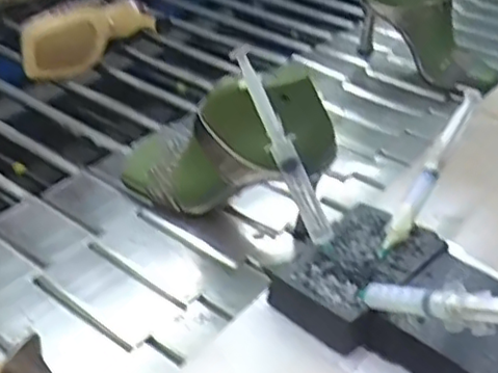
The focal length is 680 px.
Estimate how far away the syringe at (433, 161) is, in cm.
54.9
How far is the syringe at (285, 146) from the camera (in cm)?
49.9
